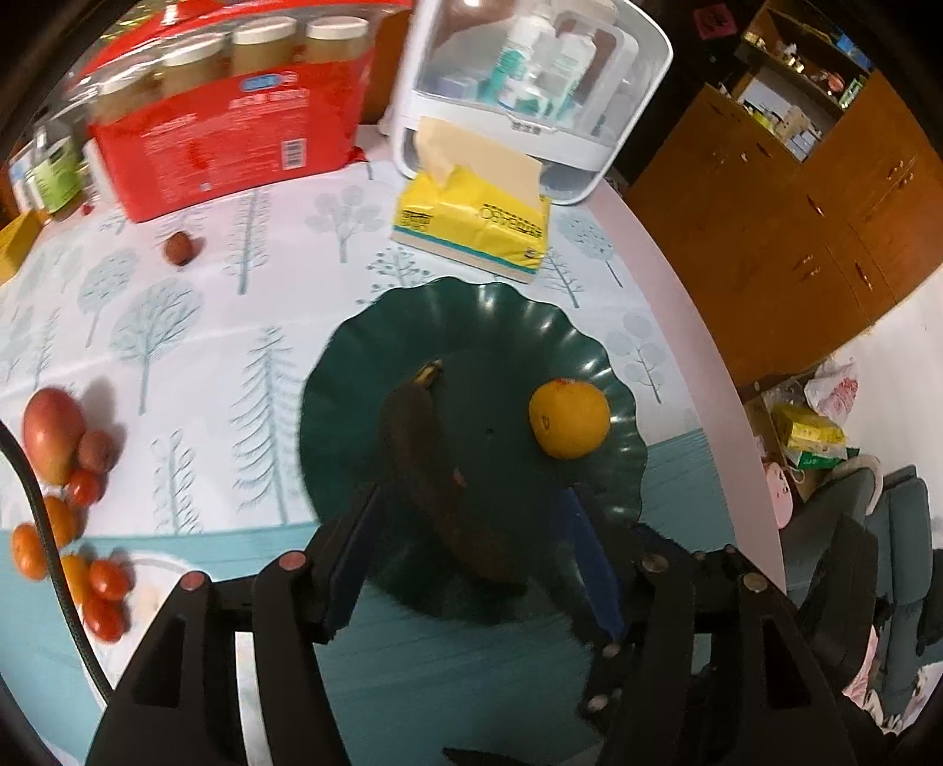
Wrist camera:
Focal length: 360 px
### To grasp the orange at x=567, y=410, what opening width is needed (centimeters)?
Close to 5.4 cm.

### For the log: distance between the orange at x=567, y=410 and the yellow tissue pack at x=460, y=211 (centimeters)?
Somewhere around 18.3 cm.

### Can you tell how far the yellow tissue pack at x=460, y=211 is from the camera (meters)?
About 0.271 m from the camera.

